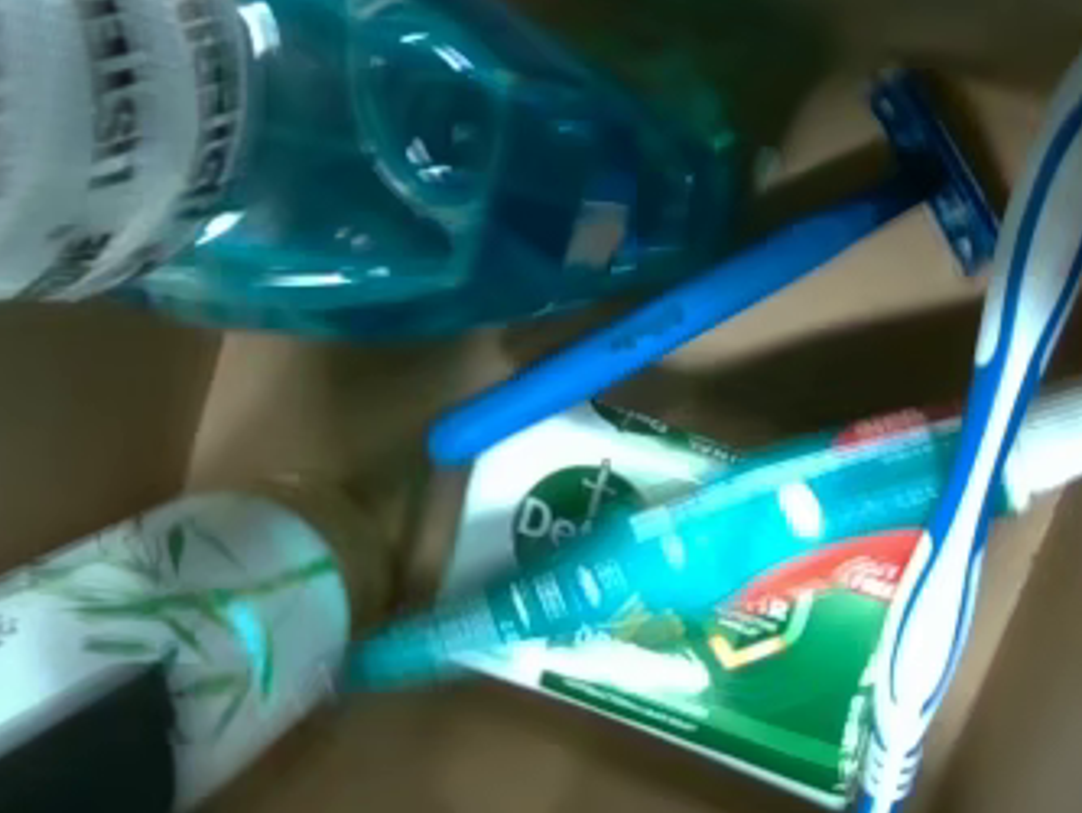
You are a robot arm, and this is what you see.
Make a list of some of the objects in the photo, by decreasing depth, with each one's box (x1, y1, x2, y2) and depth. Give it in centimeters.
1. green soap packet: [442, 406, 916, 806]; 20.4 cm
2. blue disposable razor: [429, 68, 998, 465]; 20.4 cm

